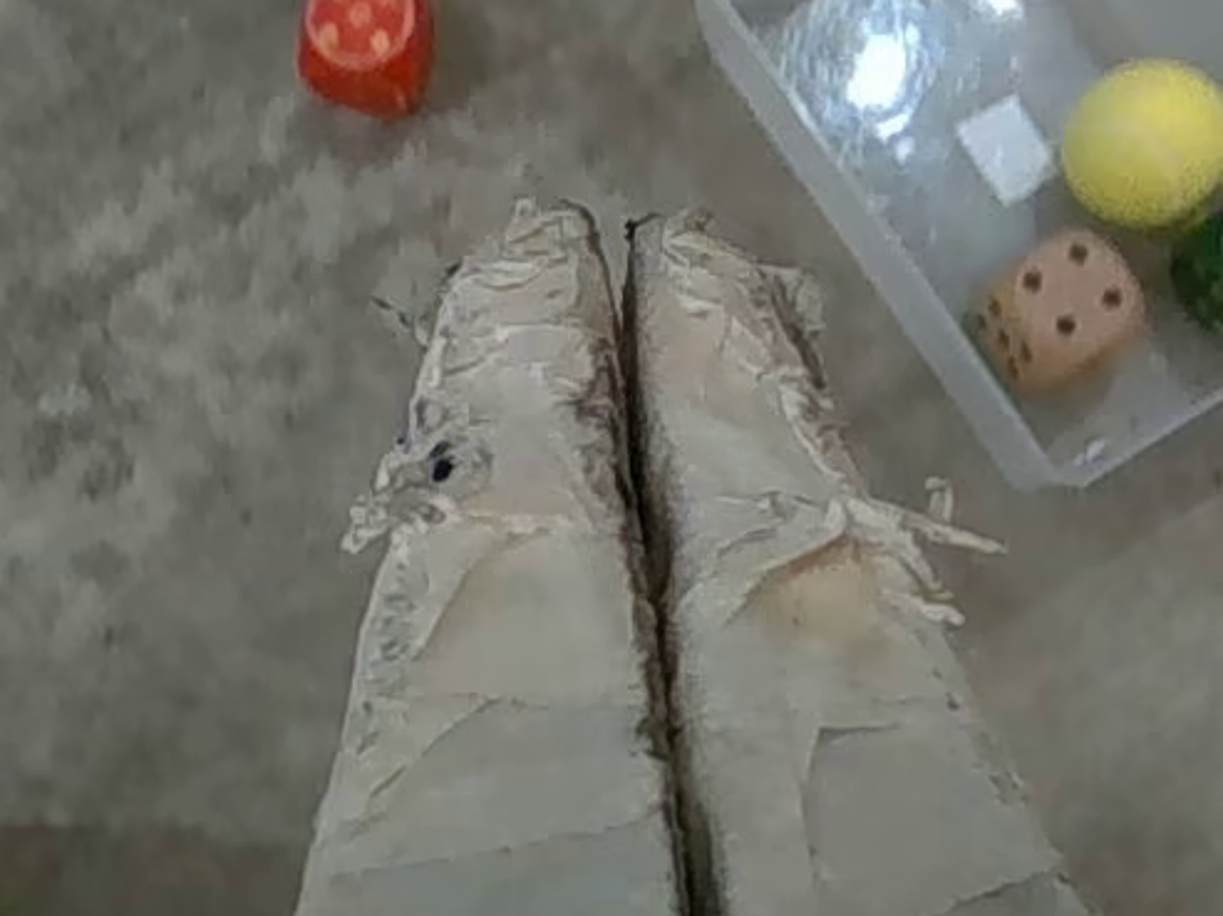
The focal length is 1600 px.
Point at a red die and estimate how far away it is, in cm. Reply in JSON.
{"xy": [368, 38], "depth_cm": 66.6}
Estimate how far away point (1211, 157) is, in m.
0.617
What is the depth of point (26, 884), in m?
0.641
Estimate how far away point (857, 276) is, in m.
0.677
